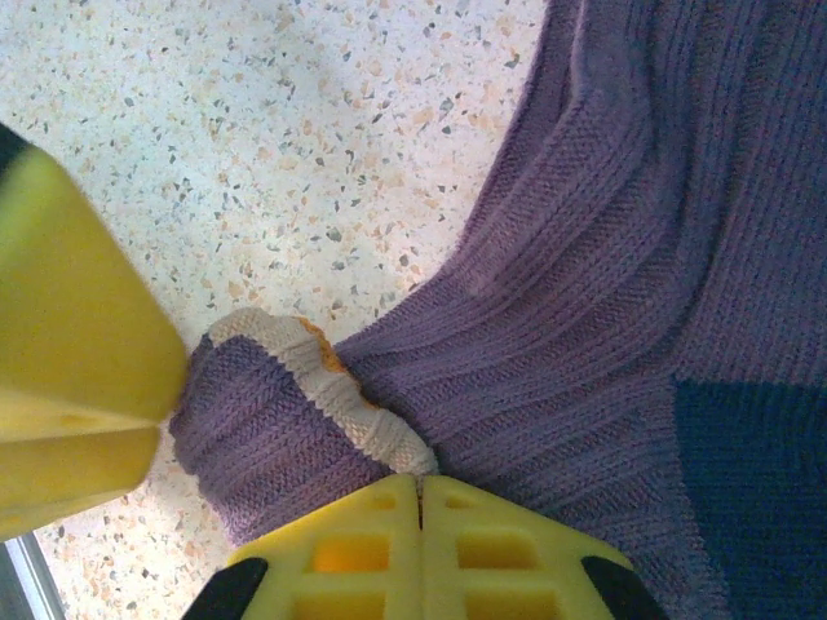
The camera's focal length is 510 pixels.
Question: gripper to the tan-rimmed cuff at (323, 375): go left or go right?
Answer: Left.

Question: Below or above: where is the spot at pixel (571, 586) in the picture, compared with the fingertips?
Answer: Below.

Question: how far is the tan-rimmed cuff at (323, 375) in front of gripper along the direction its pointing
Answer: ~10 mm.

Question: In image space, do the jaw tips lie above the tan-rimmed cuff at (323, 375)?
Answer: No.

